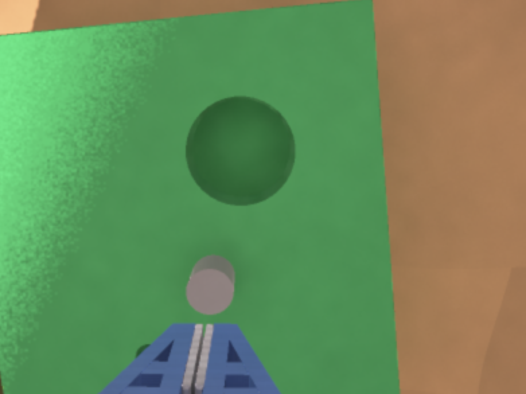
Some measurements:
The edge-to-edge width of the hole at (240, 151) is 3.2 centimetres.
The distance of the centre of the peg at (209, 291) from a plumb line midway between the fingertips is 0.5 centimetres.
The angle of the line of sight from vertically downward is 10°.
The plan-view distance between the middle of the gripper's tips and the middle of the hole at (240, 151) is 4.3 centimetres.
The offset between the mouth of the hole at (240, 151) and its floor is 1.7 centimetres.
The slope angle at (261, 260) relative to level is 0°.
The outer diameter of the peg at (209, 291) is 1.3 centimetres.
